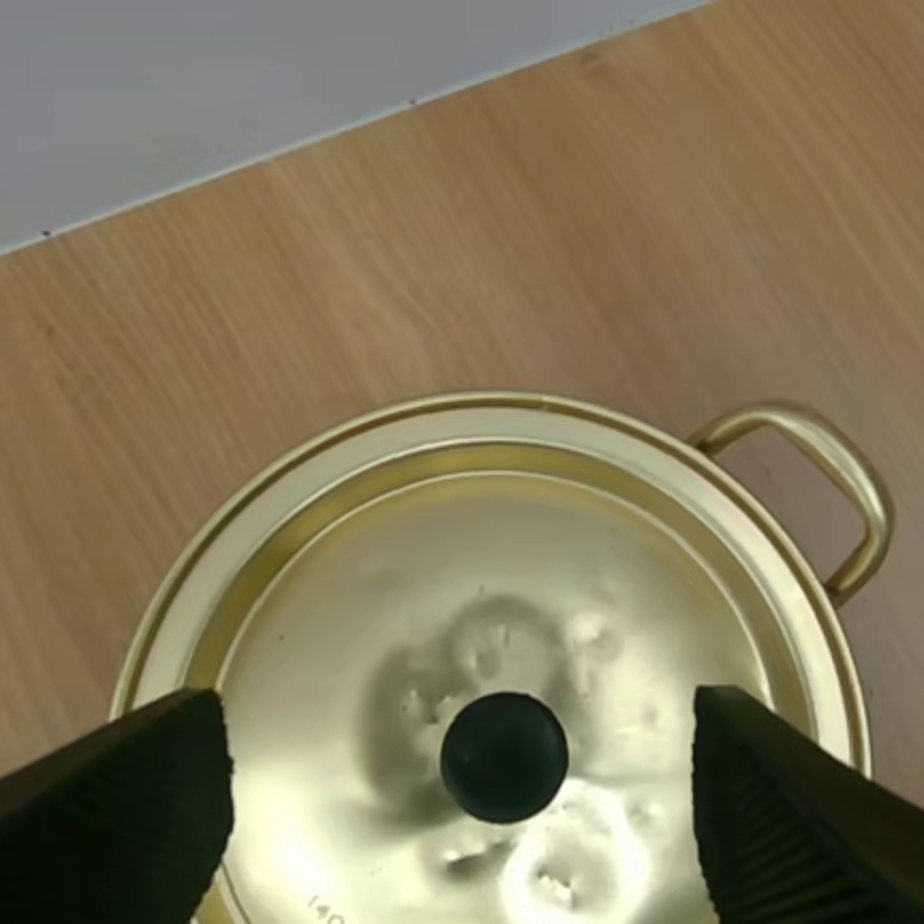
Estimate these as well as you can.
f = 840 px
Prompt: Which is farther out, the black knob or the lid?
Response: the lid

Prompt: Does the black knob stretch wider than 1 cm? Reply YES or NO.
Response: YES

